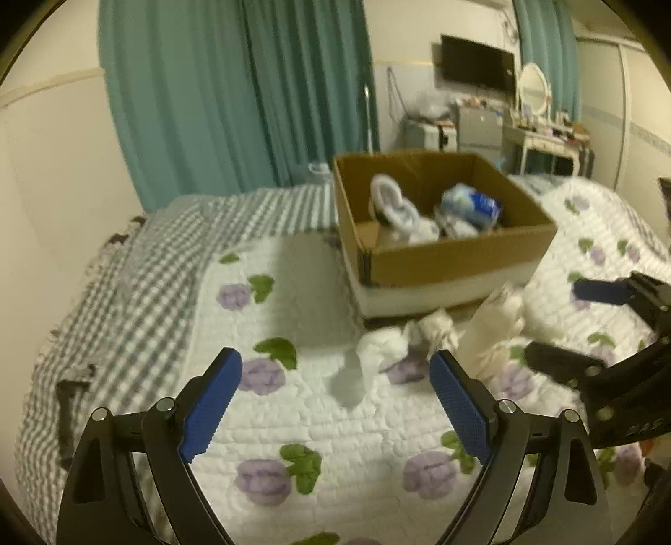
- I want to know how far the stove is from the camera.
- No stove in this image
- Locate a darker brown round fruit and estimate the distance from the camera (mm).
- Not in this picture
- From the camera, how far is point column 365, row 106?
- 1641 mm
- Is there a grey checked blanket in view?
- Yes
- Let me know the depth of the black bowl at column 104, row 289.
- Not in the image
